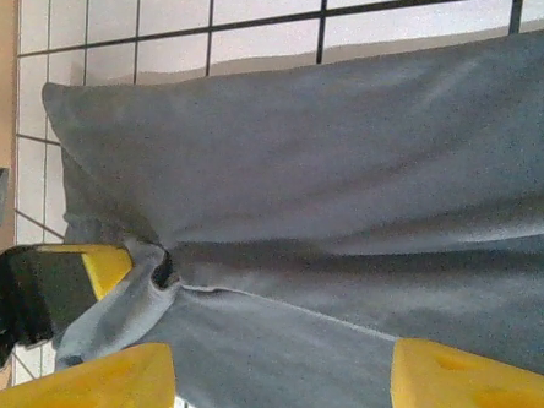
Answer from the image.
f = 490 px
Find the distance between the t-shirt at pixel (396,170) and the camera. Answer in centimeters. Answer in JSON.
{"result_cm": 22.4}
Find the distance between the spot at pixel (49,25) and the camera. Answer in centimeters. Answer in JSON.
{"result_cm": 52.7}
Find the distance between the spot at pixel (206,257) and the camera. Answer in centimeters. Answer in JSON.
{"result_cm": 32.7}
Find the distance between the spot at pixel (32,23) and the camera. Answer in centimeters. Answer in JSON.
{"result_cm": 56.5}
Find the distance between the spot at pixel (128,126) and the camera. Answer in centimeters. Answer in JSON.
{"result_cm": 38.6}
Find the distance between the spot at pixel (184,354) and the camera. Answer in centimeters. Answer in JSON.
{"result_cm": 35.8}
